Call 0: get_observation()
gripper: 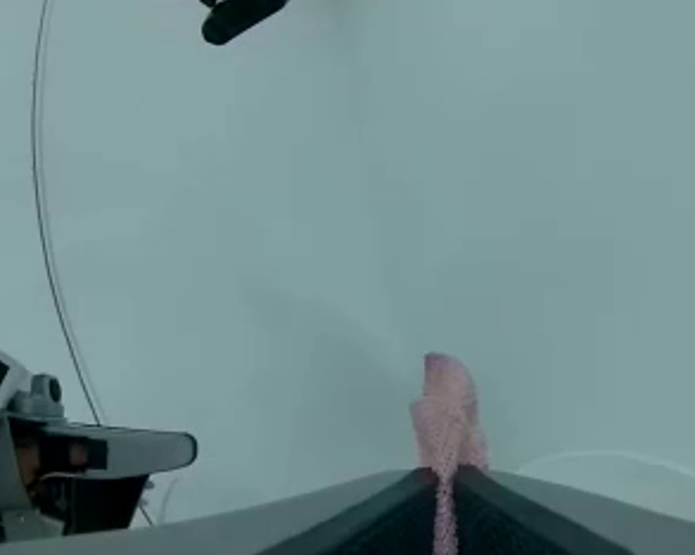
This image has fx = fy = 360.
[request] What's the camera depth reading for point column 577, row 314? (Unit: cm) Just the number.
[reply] 50.6
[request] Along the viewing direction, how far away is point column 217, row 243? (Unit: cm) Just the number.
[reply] 78.7
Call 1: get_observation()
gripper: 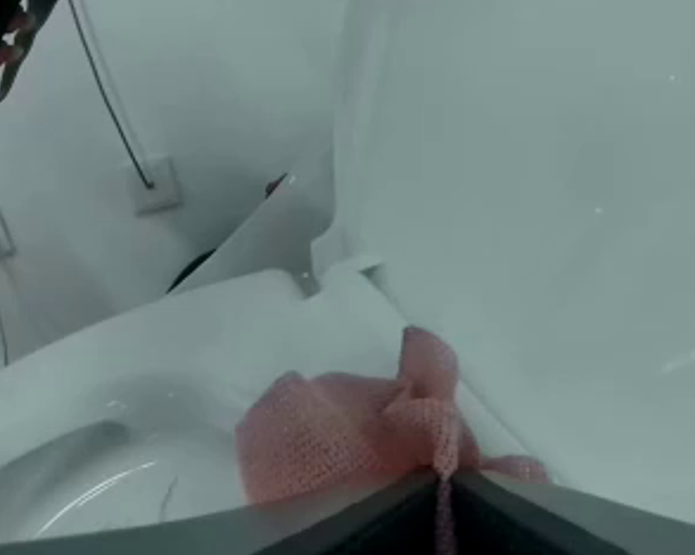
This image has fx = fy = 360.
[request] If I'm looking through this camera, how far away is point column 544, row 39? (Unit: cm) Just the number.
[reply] 10.1
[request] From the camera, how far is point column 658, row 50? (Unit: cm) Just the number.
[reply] 6.8
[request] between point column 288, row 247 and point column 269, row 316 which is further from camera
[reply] point column 288, row 247
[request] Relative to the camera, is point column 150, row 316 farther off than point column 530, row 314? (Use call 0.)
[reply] yes
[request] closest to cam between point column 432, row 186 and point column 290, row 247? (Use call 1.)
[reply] point column 432, row 186
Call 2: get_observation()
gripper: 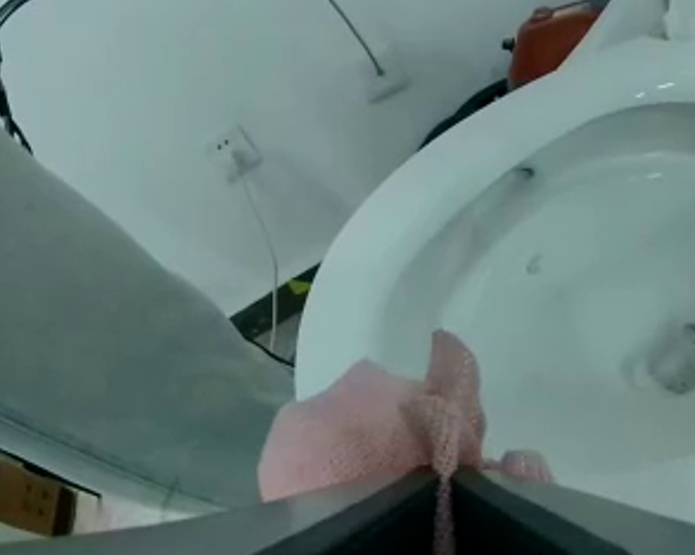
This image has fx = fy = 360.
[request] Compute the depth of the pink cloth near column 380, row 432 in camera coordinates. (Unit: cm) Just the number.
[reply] 11.3
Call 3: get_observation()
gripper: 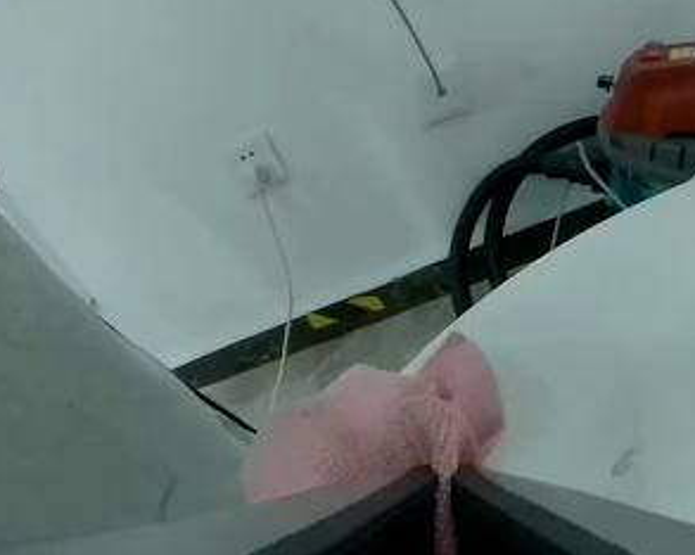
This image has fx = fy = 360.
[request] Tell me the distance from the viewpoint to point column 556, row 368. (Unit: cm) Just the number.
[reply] 11.2
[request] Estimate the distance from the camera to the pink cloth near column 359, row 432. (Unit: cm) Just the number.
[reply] 11.5
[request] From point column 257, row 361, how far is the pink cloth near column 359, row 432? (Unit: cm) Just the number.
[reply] 81.1
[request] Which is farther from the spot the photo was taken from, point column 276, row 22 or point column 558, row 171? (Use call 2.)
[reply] point column 276, row 22
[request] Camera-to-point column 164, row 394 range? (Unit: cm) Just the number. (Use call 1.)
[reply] 18.4
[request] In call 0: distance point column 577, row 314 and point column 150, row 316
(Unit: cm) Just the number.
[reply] 78.6
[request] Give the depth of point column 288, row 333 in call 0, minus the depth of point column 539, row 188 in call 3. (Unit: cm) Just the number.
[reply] 23.3
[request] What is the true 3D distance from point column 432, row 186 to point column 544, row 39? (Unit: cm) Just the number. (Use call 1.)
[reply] 8.1
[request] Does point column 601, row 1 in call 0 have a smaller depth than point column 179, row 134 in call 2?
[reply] yes
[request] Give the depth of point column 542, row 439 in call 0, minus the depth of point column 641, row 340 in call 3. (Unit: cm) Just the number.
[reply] 49.3
